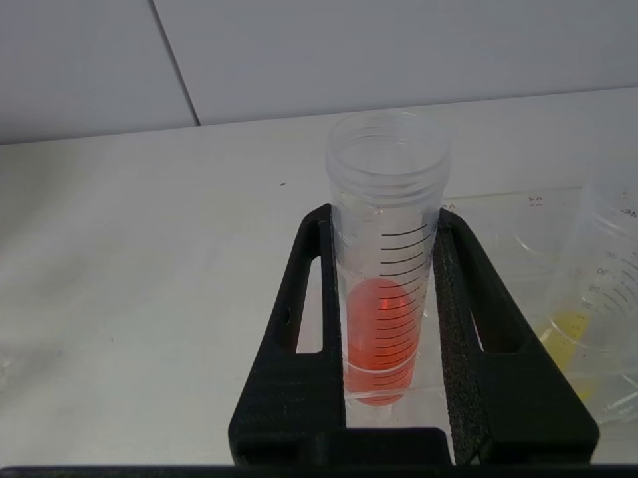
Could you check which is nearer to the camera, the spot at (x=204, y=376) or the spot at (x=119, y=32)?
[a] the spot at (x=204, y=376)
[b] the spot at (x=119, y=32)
a
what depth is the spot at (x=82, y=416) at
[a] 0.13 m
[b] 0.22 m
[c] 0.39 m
b
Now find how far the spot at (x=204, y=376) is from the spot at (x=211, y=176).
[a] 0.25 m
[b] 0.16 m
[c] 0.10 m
b
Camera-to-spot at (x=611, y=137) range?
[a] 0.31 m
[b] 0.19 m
a
